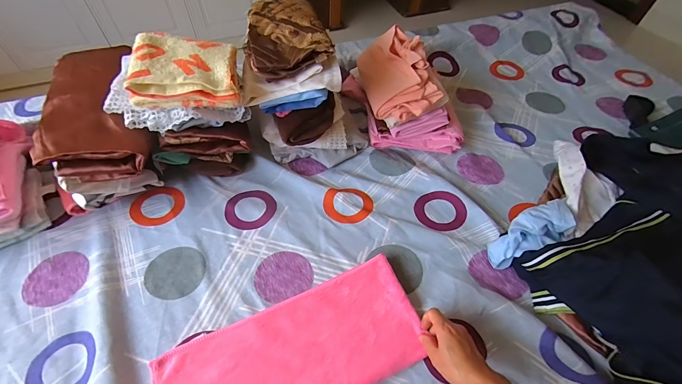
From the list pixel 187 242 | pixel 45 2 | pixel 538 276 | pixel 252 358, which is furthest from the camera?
pixel 45 2

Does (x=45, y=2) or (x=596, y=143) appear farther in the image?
(x=45, y=2)

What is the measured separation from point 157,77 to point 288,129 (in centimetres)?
22.0

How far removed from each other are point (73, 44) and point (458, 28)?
1480mm

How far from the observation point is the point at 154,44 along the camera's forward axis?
518 mm

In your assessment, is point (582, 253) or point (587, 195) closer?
point (582, 253)

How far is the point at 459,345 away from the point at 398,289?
12.4cm

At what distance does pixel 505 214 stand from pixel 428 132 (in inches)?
9.09

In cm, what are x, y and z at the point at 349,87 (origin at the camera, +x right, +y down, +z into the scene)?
(2.1, -25.9, 78.9)

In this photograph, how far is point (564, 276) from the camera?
470 millimetres

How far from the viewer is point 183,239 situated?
1.850 feet

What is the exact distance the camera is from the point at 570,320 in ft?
1.61

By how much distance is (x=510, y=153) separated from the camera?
0.71m

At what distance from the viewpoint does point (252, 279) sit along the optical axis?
1.734 ft

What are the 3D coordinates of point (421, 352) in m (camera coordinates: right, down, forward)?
(0.117, 0.234, 0.462)

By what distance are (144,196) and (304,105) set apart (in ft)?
1.17

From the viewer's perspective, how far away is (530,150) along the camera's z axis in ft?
2.37

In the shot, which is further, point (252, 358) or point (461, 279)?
point (461, 279)

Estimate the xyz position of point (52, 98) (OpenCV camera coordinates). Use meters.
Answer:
(-0.458, -0.148, 0.505)

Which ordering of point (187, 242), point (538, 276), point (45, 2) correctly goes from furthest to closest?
point (45, 2) > point (187, 242) > point (538, 276)

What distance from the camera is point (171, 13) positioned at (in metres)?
1.33

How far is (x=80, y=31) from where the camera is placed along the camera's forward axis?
4.162ft

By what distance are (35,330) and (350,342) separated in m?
0.47
